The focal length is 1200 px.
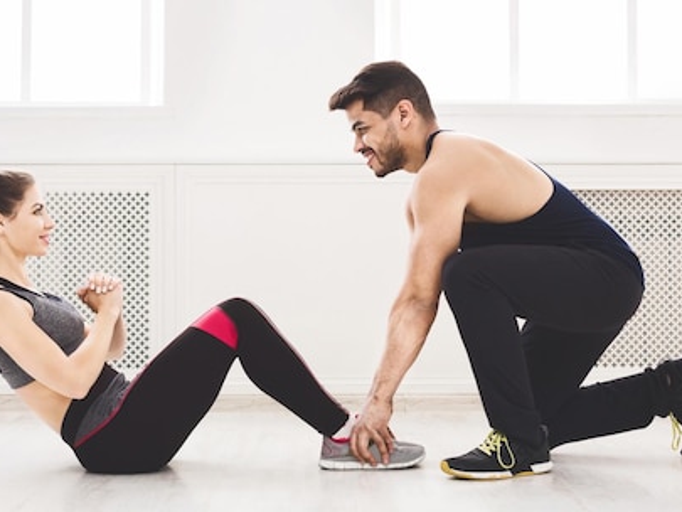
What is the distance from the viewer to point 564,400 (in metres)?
2.77

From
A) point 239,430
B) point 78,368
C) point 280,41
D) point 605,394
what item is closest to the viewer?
point 78,368

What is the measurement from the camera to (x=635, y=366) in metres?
4.06

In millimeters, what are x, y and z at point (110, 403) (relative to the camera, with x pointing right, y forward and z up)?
(-473, 2440, -302)

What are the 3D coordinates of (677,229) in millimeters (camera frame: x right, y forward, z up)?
(1137, 4074, 88)

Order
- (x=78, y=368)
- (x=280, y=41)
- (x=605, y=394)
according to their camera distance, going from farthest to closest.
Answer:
(x=280, y=41) → (x=605, y=394) → (x=78, y=368)

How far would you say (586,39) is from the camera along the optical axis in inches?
180

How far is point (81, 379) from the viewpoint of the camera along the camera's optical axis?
7.61 feet

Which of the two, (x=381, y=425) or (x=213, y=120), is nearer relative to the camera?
(x=381, y=425)

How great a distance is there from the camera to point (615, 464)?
106 inches

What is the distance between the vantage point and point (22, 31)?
4.43m

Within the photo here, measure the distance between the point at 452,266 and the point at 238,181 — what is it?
65.2 inches

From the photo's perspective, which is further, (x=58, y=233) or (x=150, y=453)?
(x=58, y=233)

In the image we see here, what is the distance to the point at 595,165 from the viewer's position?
403cm

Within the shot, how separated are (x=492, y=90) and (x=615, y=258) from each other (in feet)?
6.58

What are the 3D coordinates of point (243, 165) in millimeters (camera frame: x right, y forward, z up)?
(-328, 4004, 302)

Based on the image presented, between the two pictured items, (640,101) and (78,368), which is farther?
(640,101)

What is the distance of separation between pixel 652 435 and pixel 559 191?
0.93 meters

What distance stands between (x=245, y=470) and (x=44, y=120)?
2.05 metres

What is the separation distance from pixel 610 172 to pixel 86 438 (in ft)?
7.34

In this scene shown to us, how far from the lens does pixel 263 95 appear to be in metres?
4.24

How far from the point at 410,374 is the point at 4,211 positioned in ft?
6.19

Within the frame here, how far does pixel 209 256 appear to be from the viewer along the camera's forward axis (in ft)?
13.1
